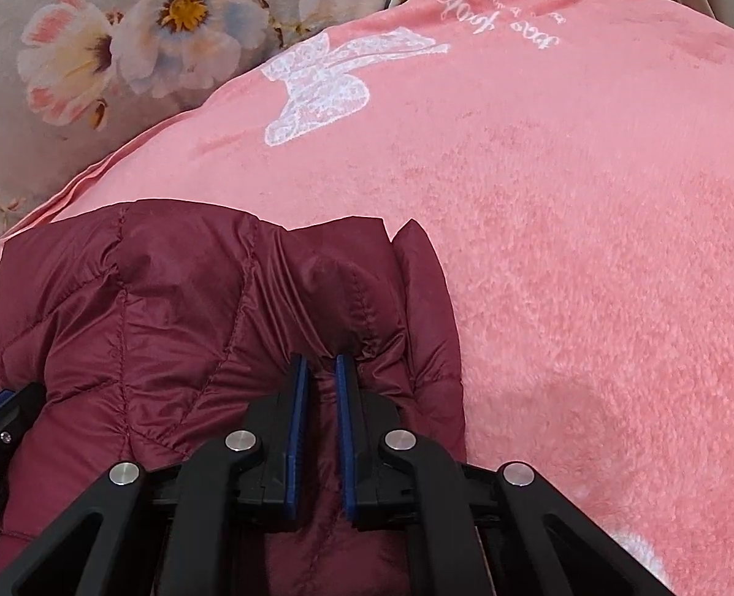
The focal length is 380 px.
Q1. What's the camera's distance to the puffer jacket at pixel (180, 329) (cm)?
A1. Depth: 11.6cm.

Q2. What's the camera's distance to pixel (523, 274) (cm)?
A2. Depth: 14.5cm.

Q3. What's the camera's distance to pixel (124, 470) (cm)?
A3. Depth: 6.0cm.

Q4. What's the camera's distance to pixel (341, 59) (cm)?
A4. Depth: 38.8cm.

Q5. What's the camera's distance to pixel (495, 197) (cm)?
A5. Depth: 17.8cm.

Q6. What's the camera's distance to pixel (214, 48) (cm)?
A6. Depth: 42.1cm.

